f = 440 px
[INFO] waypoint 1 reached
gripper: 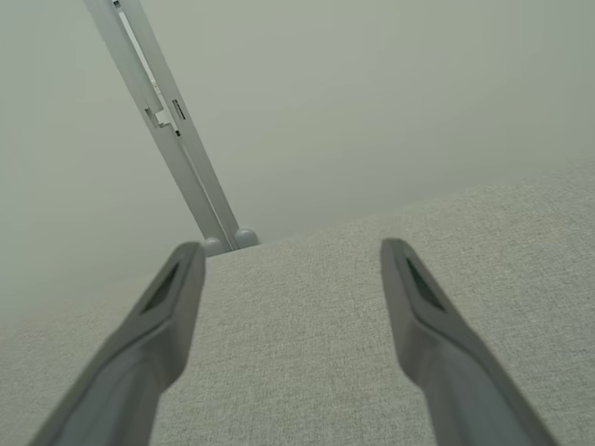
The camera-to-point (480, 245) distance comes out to 359 mm.
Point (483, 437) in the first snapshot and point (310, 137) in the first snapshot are 710 mm apart.
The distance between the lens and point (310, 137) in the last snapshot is 753 mm.
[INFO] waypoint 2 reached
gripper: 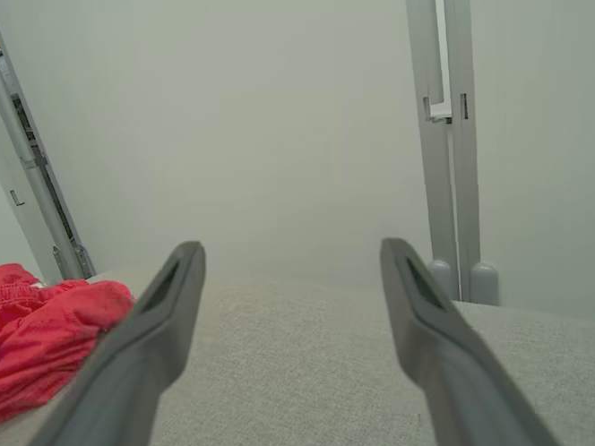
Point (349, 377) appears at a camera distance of 327 mm.
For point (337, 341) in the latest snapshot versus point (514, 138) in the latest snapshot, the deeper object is point (514, 138) in the latest snapshot.
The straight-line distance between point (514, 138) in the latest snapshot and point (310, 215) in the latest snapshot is 360 mm.
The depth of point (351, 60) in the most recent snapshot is 671 mm.
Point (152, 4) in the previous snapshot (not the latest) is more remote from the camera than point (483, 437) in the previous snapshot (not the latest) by 597 mm.
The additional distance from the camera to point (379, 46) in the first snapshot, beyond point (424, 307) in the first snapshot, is 595 mm.
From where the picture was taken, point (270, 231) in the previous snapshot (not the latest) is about 842 mm away.
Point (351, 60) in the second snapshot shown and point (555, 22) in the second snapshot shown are 265 mm apart.
